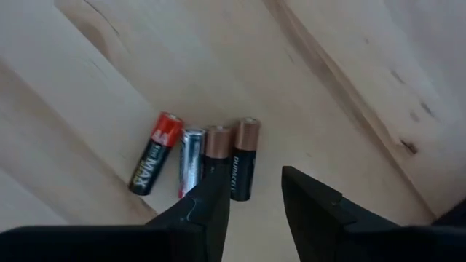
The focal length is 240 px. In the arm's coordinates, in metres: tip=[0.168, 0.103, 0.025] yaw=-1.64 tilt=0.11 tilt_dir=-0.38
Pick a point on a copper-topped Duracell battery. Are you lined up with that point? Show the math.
Copper-topped Duracell battery: pixel (242, 169)
Going straight down, the gripper lands at: (252, 153)
Offset right in the image ≈ -0.005 m
Offset up in the image ≈ -0.009 m
Image right, in the arm's axes = (cos(yaw), sin(yaw)) = (cos(-1.64), sin(-1.64)) = (-0.069, -0.998)
Image up, in the arm's axes = (-sin(yaw), cos(yaw)) = (0.998, -0.069)
Move = offset right · image right + offset up · image up = -0.005 · (-0.069, -0.998) + (-0.009) · (0.998, -0.069) = (-0.009, 0.006) m
Target = tip + move = (0.168, 0.103) + (-0.009, 0.006) = (0.159, 0.109) m
Distance to move = √((-0.009)² + 0.006²) = 0.011 m
Lined up (within 0.02 m)? 0.011 < 0.02, so yes
